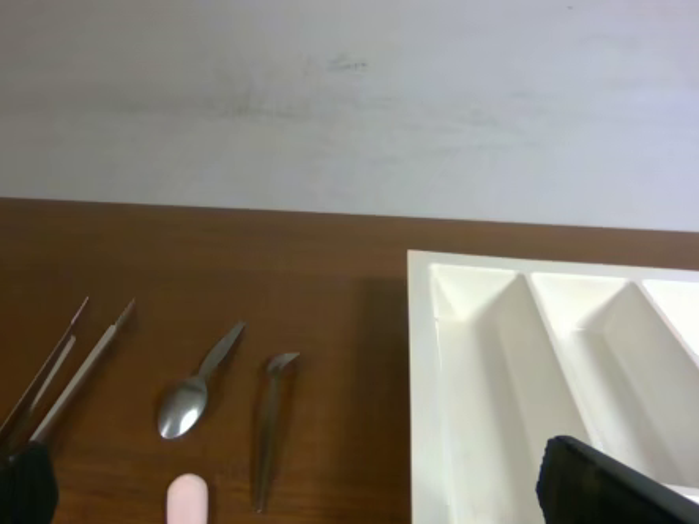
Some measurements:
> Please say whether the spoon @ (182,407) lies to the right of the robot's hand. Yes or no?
No
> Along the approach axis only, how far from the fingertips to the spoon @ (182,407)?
0.194 meters
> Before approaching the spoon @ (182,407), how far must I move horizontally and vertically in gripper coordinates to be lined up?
Left by 0.078 meters, down by 0.147 meters
